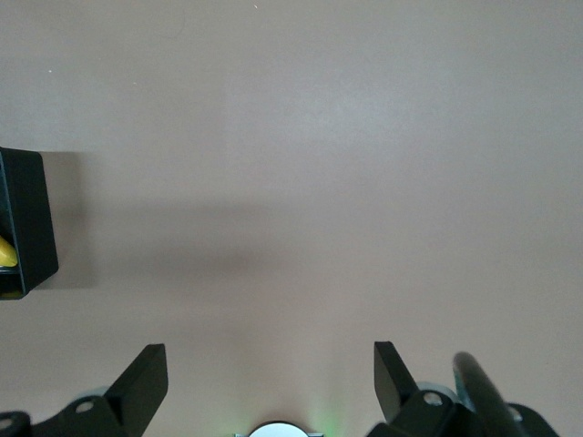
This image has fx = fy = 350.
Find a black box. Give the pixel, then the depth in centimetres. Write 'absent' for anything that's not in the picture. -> 25,218, 56 cm
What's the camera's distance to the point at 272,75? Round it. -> 60 cm.
